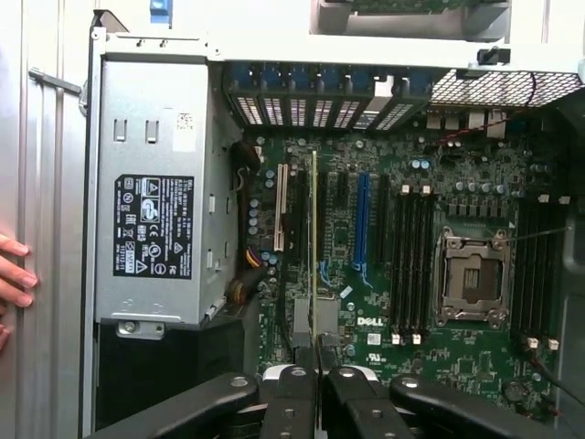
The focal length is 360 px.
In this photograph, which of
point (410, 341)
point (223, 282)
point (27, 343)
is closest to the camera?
point (223, 282)

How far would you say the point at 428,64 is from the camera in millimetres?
214

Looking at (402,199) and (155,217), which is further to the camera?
(402,199)

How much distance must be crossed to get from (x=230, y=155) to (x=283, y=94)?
7.5 centimetres

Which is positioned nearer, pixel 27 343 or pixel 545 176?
pixel 545 176

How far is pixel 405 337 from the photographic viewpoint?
35.5cm

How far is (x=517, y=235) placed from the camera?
364 millimetres

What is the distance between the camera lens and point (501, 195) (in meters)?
0.363

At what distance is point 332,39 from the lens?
0.700ft

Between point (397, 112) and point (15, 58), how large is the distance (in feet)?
1.328

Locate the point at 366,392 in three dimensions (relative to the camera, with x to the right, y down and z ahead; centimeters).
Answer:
(1.9, 4.3, 9.2)

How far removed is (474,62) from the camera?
214mm

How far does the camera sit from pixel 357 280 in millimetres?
369

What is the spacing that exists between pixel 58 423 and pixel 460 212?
0.486 m

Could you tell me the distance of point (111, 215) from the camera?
8.82 inches

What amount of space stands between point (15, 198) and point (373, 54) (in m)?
0.403

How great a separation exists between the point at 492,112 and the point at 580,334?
0.227 meters

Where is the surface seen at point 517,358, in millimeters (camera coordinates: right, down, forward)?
(234, 140, 368)

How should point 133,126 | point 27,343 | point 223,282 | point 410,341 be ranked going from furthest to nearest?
point 27,343
point 410,341
point 223,282
point 133,126

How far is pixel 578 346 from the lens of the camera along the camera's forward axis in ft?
1.122

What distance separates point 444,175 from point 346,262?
0.436ft

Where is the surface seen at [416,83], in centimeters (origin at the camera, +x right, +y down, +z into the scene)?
(8.6, -9.7, 24.7)
